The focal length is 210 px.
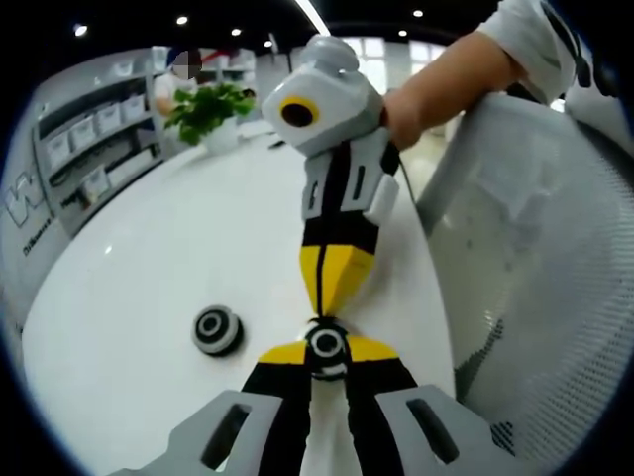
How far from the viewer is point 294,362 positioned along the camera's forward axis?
8.1cm

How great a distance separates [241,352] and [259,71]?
183.95 inches

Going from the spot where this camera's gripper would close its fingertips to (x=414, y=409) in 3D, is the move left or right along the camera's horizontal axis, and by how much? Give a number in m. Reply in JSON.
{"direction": "right", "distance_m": 0.027}

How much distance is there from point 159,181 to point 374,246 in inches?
31.57

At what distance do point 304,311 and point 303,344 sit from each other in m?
0.06

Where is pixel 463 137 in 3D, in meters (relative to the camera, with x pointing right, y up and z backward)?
(0.172, 0.130, -0.191)

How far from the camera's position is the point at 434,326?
138 millimetres

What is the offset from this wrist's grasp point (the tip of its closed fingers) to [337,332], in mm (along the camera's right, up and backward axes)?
(6, 2, -11)

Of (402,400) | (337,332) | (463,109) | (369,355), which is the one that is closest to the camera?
(402,400)

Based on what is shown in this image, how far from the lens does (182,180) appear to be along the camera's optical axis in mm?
505

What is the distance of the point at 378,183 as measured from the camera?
12.3 cm

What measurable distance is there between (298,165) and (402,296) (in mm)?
362

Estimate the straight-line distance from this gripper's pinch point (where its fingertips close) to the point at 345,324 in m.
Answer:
0.04

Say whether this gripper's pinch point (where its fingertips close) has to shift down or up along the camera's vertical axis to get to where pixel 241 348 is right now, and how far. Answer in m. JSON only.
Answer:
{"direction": "down", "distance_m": 0.022}

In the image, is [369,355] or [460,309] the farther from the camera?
[460,309]

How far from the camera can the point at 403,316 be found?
14.9 cm

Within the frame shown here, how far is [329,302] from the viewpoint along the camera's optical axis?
5.03 inches

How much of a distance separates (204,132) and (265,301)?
2.380 ft

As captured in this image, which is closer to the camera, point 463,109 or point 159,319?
point 159,319

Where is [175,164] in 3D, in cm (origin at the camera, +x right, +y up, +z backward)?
(-70.7, 38.4, -78.3)

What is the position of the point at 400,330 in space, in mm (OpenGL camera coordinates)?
(58, -65, -141)

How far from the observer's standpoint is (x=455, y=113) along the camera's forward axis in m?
0.18

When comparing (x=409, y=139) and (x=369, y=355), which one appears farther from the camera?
(x=409, y=139)

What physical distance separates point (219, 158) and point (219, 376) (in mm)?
710

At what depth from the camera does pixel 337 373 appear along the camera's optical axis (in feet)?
0.36

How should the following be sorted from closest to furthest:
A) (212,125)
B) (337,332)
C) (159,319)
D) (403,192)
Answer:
(337,332) → (159,319) → (403,192) → (212,125)

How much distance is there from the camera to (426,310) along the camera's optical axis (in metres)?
0.15
